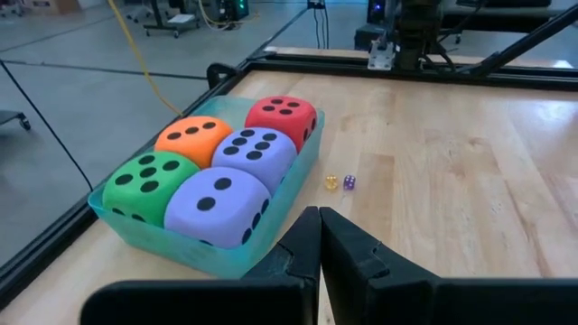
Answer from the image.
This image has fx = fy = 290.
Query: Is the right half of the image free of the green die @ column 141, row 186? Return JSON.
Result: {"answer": "yes"}
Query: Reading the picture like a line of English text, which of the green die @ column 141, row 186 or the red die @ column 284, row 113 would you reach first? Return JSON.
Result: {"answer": "the green die"}
